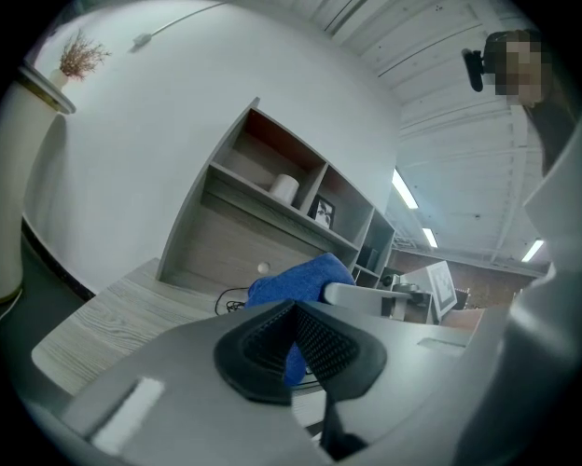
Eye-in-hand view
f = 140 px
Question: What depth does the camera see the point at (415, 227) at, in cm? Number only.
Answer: 325.4

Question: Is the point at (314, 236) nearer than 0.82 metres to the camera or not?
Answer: yes

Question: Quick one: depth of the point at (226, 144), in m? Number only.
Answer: 0.350

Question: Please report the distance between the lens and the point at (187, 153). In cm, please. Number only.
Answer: 40.2

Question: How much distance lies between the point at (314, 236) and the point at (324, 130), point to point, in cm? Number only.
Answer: 56.0

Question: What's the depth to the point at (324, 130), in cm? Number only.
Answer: 63.0

